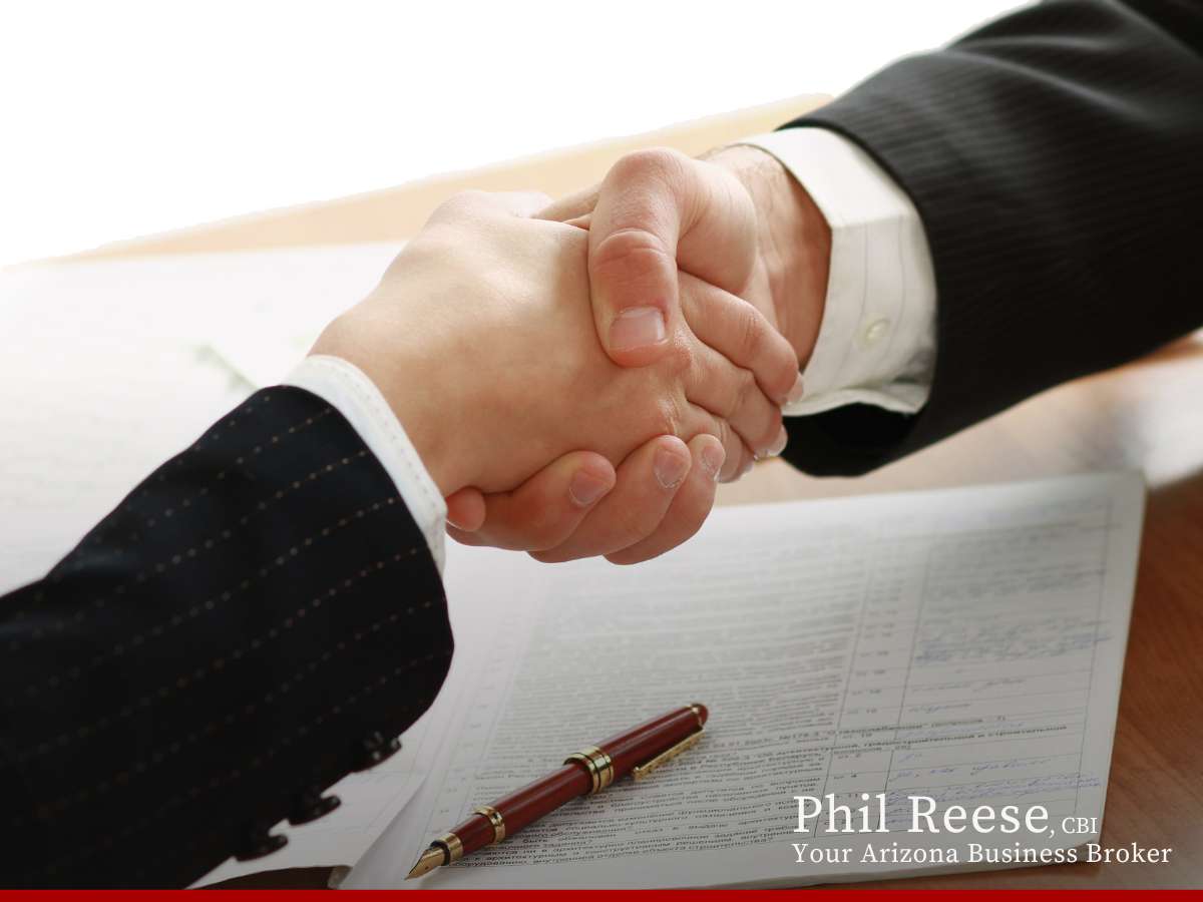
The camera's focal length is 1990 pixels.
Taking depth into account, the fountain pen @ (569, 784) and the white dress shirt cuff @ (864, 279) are twenty-two centimetres apart.
